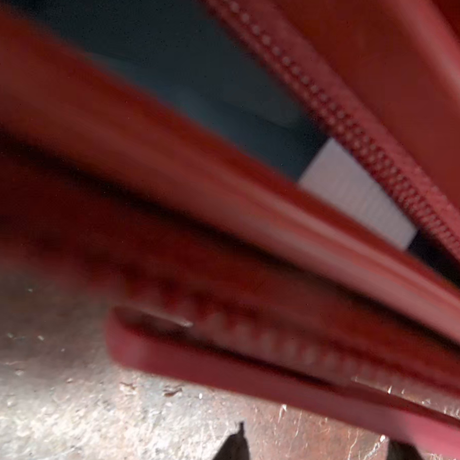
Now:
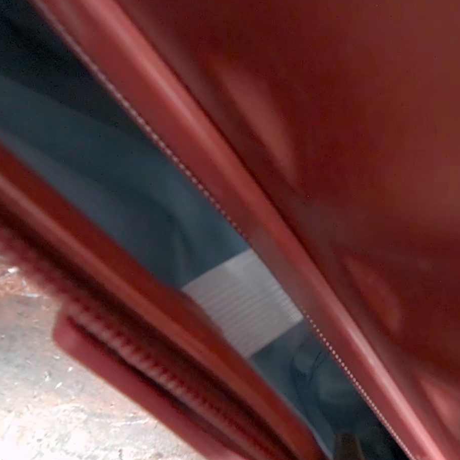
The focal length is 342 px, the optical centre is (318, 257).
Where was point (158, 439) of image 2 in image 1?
hidden
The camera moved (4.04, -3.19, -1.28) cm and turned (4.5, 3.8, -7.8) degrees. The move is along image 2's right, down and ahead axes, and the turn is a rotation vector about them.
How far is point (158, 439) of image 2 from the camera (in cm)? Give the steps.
In image 1: hidden, so can't triangulate
Depth by eye ≈ 17.4 cm
